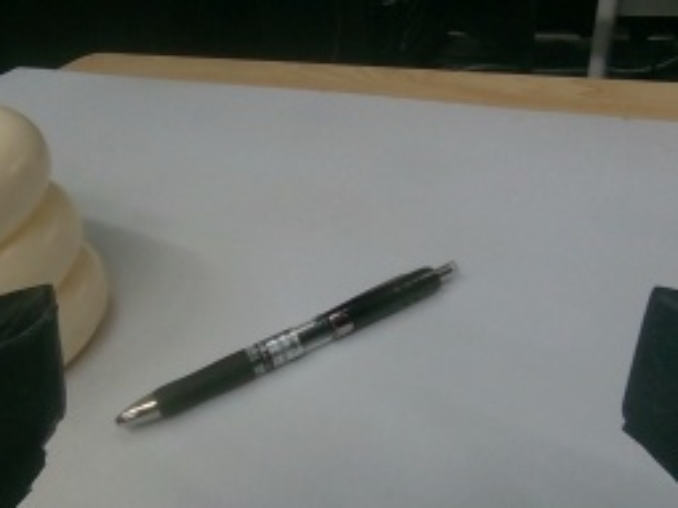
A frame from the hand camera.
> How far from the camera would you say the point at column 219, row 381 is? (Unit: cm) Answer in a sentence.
The camera is separated from the point at column 219, row 381 by 21 centimetres.
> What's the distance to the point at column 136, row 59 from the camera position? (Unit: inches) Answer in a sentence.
The point at column 136, row 59 appears at a camera distance of 25 inches.
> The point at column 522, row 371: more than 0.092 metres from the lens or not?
Yes.
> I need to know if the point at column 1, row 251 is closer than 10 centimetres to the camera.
No.
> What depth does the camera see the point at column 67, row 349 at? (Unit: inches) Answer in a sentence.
Relative to the camera, the point at column 67, row 349 sits at a depth of 9 inches.
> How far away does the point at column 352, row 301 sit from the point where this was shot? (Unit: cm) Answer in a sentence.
The camera is separated from the point at column 352, row 301 by 24 centimetres.
